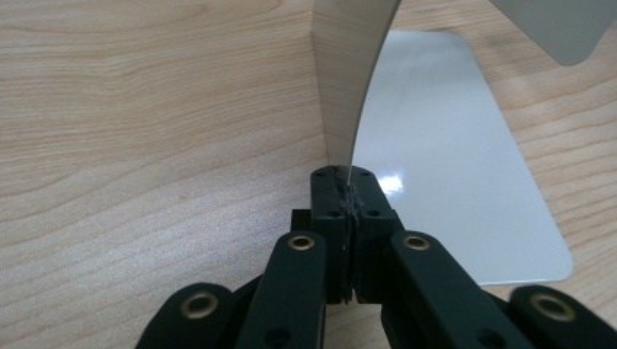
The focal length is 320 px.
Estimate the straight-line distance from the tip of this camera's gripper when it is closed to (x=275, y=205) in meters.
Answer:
0.022

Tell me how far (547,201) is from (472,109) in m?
0.051

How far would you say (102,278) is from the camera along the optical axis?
0.095m

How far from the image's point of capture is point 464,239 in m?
0.113

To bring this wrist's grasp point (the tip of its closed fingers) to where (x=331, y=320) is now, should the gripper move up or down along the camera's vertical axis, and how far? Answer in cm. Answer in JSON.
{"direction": "down", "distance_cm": 3.5}

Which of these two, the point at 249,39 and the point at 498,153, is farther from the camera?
the point at 249,39

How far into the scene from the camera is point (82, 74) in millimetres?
138

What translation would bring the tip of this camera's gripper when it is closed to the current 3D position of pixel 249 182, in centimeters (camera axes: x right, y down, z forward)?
(-3.2, -0.5, 0.4)

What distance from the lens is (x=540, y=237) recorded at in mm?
117

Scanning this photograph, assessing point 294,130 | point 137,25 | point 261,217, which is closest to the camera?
point 261,217

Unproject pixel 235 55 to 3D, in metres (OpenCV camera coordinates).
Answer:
(-0.036, -0.058, 0.153)

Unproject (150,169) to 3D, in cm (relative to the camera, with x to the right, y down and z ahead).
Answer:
(-5.9, -0.2, 11.7)

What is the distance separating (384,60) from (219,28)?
0.287ft

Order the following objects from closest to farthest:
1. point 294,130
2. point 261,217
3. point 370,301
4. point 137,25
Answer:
point 370,301 < point 261,217 < point 294,130 < point 137,25

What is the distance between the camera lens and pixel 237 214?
0.111 m

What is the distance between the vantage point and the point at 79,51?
0.475 ft

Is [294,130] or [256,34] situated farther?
[256,34]

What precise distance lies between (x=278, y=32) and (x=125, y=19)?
78mm

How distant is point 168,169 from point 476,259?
0.371 feet

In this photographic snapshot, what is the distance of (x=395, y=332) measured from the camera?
0.226 feet

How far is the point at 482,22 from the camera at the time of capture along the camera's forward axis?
190 millimetres

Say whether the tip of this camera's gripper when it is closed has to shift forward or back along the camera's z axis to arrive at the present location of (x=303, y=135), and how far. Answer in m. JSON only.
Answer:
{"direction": "forward", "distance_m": 0.018}

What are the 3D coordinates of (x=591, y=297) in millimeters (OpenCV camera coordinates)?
(96, 42, 107)

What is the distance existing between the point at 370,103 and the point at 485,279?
8.7cm

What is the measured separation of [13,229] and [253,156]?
0.081 m

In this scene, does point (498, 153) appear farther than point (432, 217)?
Yes

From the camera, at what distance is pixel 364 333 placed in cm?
9.4
